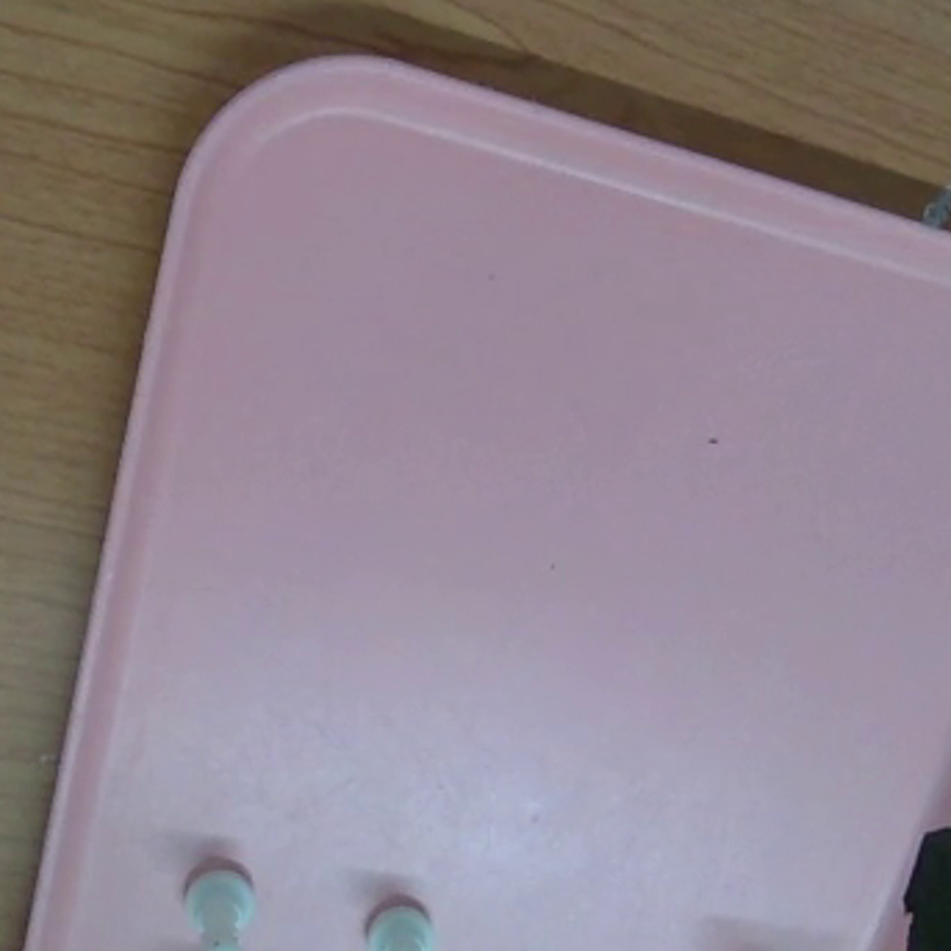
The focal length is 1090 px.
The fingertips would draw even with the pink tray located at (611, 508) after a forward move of 6 inches.
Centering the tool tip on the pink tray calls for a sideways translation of 2 inches right.
